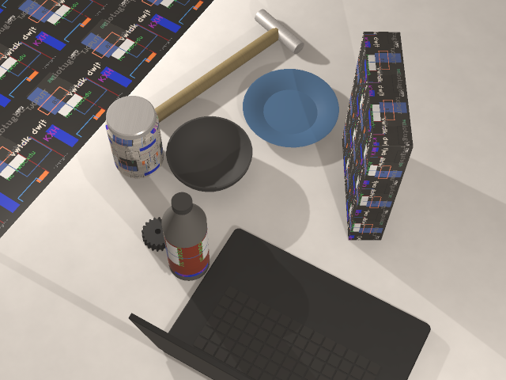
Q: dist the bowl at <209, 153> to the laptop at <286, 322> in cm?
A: roughly 34 centimetres
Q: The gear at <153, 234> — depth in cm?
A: roughly 131 centimetres
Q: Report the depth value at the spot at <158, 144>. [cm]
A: roughly 134 centimetres
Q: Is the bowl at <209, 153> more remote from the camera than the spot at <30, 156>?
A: nope
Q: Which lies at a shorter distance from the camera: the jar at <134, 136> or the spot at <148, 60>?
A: the jar at <134, 136>
